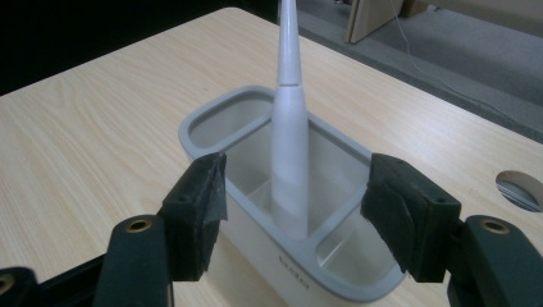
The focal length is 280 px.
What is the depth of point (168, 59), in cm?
42.6
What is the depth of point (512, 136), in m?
0.33
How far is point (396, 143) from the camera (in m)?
0.32
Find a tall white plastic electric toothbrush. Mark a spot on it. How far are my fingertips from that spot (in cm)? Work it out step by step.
Where the fingertips would meet: pixel (293, 169), depth ≈ 11.2 cm
Tall white plastic electric toothbrush: pixel (288, 118), depth ≈ 16.8 cm
Forward = object depth - fingertip depth = 16.8 - 11.2 = 5.6 cm
Right of the fingertips ≈ 0.2 cm
Down from the fingertips ≈ -2.8 cm
Total distance = √(forward² + right² + down²) = √(5.6² + 0.2² + (-2.8)²) = 6.3 cm
